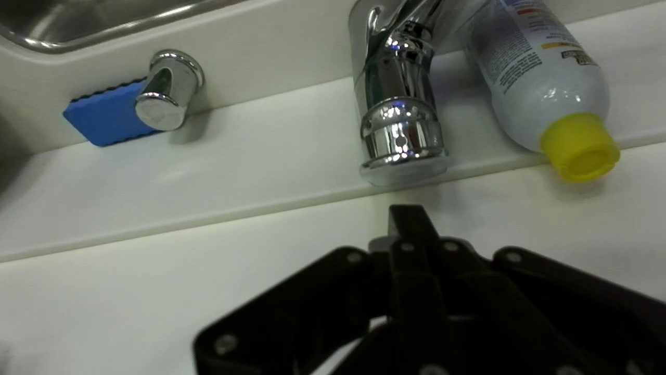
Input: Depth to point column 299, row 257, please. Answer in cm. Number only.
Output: 28.5
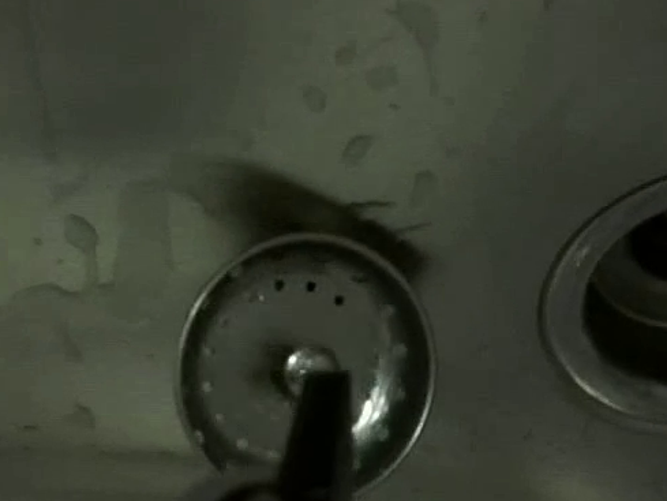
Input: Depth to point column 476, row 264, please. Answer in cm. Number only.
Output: 31.6
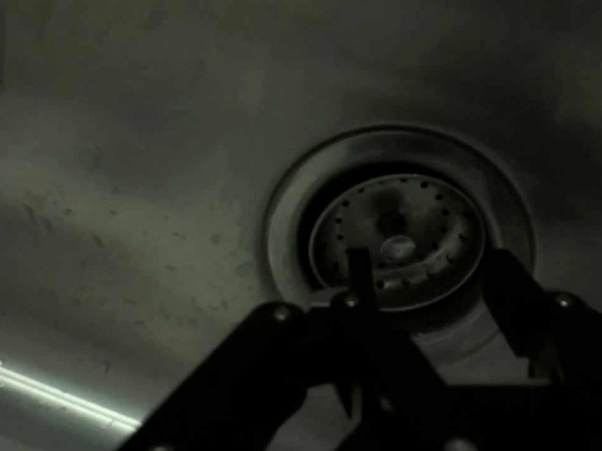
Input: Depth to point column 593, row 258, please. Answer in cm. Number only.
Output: 17.6
